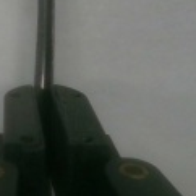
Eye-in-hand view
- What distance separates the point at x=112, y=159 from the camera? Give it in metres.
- 0.08m
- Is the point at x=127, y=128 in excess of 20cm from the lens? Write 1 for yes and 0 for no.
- 0
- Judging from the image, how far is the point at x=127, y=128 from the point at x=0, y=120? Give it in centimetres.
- 4cm
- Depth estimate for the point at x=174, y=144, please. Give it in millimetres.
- 127mm
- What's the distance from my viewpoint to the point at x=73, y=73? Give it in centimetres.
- 12cm
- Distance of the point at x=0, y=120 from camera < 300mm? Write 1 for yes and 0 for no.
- 1
